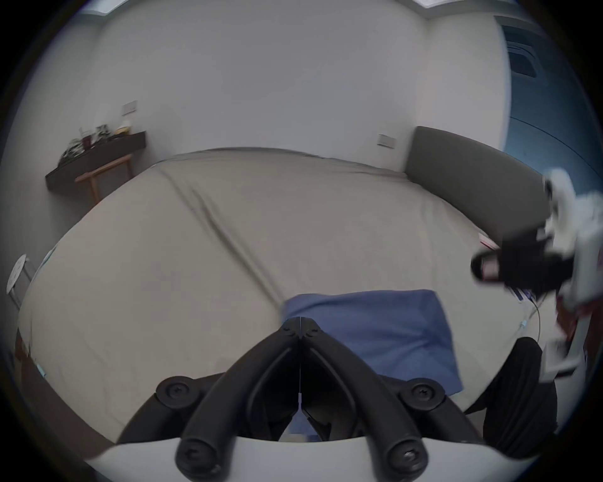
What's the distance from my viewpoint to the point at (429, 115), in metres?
roughly 1.022 metres
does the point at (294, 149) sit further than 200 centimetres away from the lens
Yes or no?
no
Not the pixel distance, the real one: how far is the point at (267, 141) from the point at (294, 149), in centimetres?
roughly 21.6 centimetres
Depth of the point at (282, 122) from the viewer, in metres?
roughly 1.110 metres
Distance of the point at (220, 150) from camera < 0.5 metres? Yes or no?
no
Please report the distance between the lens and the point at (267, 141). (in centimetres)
roughly 117.9 centimetres
